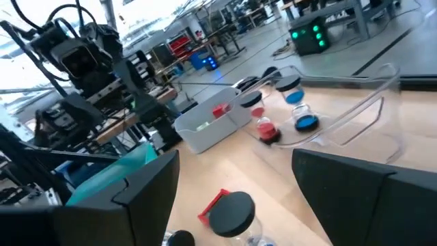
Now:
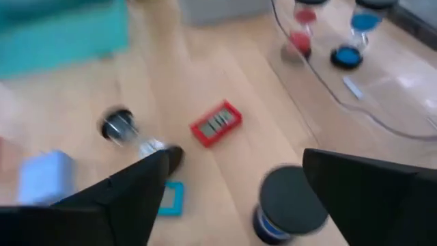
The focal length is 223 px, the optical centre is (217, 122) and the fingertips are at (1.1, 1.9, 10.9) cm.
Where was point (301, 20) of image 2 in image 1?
[257, 115]
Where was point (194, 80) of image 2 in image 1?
[203, 185]
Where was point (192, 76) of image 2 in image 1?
[201, 184]
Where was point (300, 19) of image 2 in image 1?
[256, 115]
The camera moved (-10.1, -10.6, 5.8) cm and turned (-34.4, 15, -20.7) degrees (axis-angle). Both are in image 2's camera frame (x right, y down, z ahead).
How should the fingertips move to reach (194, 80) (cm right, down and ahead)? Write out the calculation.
Same point in image 1: (203, 185)
Lens distortion: small
With the camera's turn undone = (203, 185) rotated by (34.4, -15, 20.7) degrees = (143, 27)
Shift in y = 27 − 80 = -53 px
Pixels from centre = 27 − 122 = -95 px
Depth = (focal length × move down − pixels from centre × move ahead) ÷ shift = (223 × (-10.6) − (-95) × 5.8) ÷ (-53) = (-2363.8 − (-551)) ÷ (-53) = -1812.8 ÷ (-53) = 34.2 cm
Right of the camera = (x − centre x) × depth ÷ focal length = (194 − 217) × 34.2 ÷ 223 = -3.5 cm
Down from the camera = (y − centre y) × depth ÷ focal length = (80 − 122) × 34.2 ÷ 223 = -6.4 cm
From the fingertips = (right, down, depth) − fingertips = (-3.5, -6.4, 34.2) − (1.1, 1.9, 10.9) = (-4.6, -8.3, 23.3) cm
Is that point where the fingertips would close? no
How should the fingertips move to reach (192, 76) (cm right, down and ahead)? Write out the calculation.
Same point in image 1: (201, 184)
Lens distortion: small
With the camera's turn undone = (201, 184) rotated by (34.4, -15, 20.7) degrees = (141, 25)
Shift in x = 141 − 192 = -51 px
Pixels from centre = 141 − 217 = -76 px
Depth = (focal length × move right − pixels from centre × move ahead) ÷ shift = (223 × (-10.1) − (-76) × 5.8) ÷ (-51) = (-2252.3 − (-440.8)) ÷ (-51) = -1811.5 ÷ (-51) = 35.5 cm
Right of the camera = (x − centre x) × depth ÷ focal length = (192 − 217) × 35.5 ÷ 223 = -4.0 cm
Down from the camera = (y − centre y) × depth ÷ focal length = (76 − 122) × 35.5 ÷ 223 = -7.3 cm
From the fingertips = (right, down, depth) − fingertips = (-4.0, -7.3, 35.5) − (1.1, 1.9, 10.9) = (-5.1, -9.2, 24.6) cm
Is that point where the fingertips would close? no
